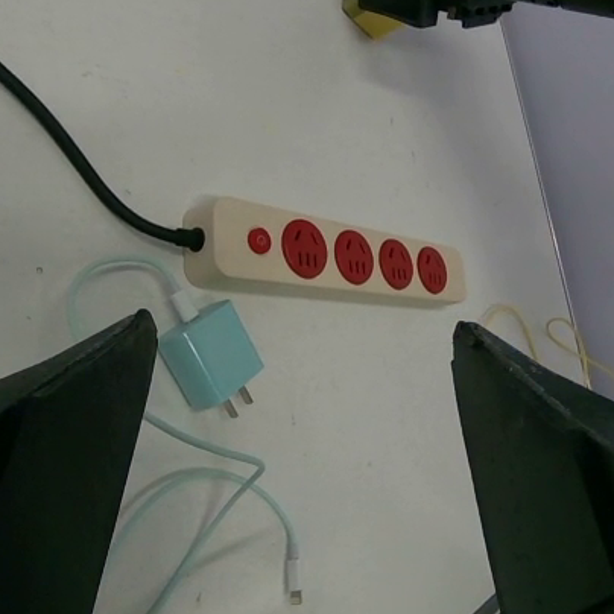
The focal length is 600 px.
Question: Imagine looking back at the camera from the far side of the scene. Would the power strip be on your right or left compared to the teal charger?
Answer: left

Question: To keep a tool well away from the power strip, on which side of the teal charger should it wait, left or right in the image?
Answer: left

